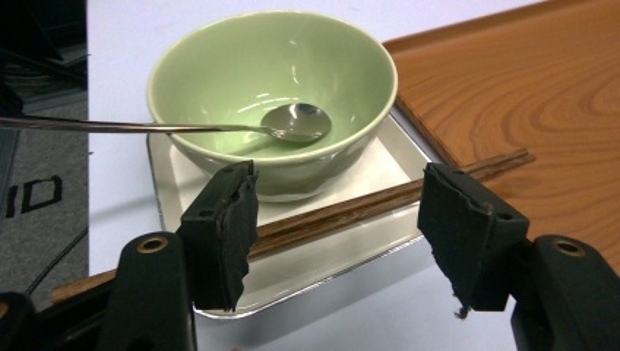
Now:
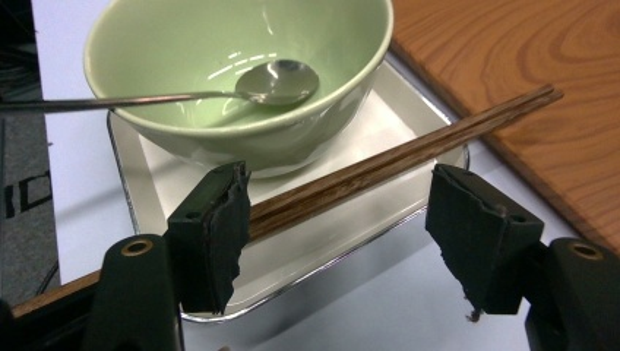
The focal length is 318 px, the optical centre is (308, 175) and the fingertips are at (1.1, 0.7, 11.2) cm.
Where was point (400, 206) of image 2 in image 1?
[391, 238]
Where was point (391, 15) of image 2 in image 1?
[395, 75]
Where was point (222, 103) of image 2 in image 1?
[245, 133]
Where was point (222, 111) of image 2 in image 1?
[244, 139]
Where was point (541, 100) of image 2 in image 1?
[517, 161]
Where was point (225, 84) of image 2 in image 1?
[252, 118]
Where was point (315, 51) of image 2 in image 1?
[330, 100]
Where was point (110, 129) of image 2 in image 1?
[148, 146]
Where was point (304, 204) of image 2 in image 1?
[310, 227]
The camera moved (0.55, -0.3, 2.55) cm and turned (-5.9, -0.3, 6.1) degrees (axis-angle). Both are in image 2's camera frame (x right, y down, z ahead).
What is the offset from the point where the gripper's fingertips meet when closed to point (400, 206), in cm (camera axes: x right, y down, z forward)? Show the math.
Match in image 1: (391, 238)
Lens distortion: small, but the point shifts too little to triangulate reliably
Depth by eye ≈ 14.9 cm
Right of the camera = (x - centre x) × depth / focal length = (400 - 308) × 14.9 / 318 = 4.3 cm
Down from the camera = (y - centre y) × depth / focal length = (206 - 175) × 14.9 / 318 = 1.5 cm
Offset = (right, down, depth) - fingertips = (4.3, 1.5, 14.9) - (1.1, 0.7, 11.2) = (3.2, 0.8, 3.7) cm
Between the fingers? no
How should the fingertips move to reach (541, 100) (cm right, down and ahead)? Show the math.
Match in image 1: (517, 161)
Lens distortion: small
Without the rotation = (517, 161) rotated by (5.9, 0.3, -6.1) degrees = (518, 105)
Shift in x = 518 - 541 = -23 px
Pixels from centre = 518 - 308 = 210 px
Depth = (focal length × move right - pixels from centre × move ahead) / shift = (318 × 0.55 - 210 × 2.55) / (-23) = (174.9 - 535.5) / (-23) = -360.6 / (-23) = 15.7 cm
Right of the camera ≈ 11.7 cm
Down from the camera ≈ -3.8 cm
Offset = (right, down, depth) - fingertips = (11.7, -3.8, 15.7) - (1.1, 0.7, 11.2) = (10.6, -4.5, 4.5) cm
Between the fingers? no
